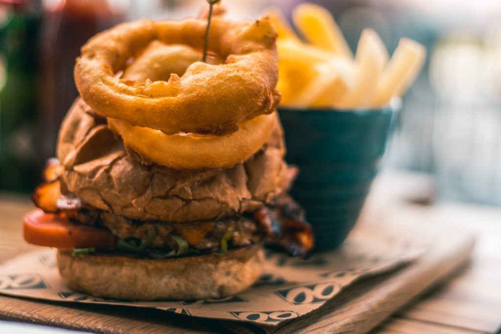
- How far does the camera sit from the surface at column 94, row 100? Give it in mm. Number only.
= 442
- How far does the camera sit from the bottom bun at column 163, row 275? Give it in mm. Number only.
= 468
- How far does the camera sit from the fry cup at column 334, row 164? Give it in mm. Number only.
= 590
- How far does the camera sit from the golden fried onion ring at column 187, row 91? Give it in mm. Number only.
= 430
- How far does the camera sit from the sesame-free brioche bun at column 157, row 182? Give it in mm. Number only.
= 455
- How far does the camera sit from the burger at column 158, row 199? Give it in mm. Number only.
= 454
